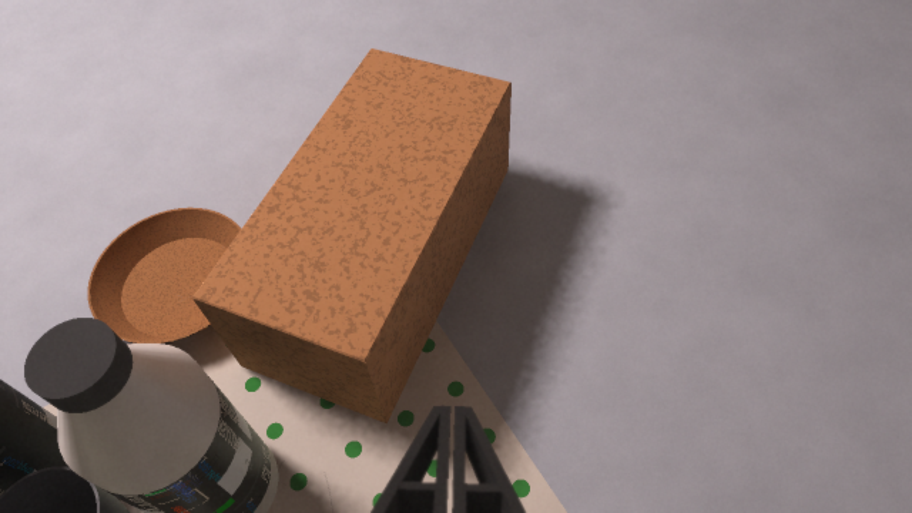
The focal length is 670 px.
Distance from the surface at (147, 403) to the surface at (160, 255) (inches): 8.5 inches
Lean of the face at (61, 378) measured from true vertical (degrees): 90 degrees
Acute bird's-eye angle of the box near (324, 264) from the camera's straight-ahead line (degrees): 25 degrees
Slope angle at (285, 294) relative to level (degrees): 0 degrees
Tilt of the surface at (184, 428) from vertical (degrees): 27 degrees
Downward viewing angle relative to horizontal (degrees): 56 degrees
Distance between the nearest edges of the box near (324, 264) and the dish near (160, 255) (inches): 0.6 inches
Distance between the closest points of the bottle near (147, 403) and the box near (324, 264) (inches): 1.3 inches
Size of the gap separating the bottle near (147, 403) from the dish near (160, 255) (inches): 2.1 inches
